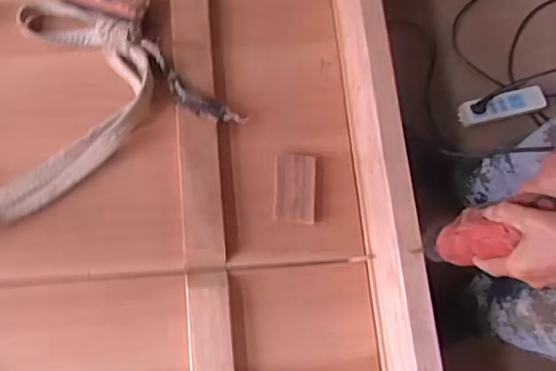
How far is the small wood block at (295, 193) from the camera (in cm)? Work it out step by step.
Edges: (297, 153), (295, 223)
Physical size: about 12.9 cm
Apparent size = sqrt((297 - 295)^2 + (223 - 153)^2) = 70 px
Focal length: about 520 px
Distance from the camera = focal length * physical size / apparent size = 520 * 12.9 / 70 = 95.8 cm
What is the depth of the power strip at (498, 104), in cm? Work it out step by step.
Edges: (457, 116), (545, 96)
Physical size: about 20.3 cm
Apparent size = sqrt((545 - 457)^2 + (116 - 96)^2) = 90 px
Distance from the camera = focal length * physical size / apparent size = 520 * 20.3 / 90 = 117.3 cm
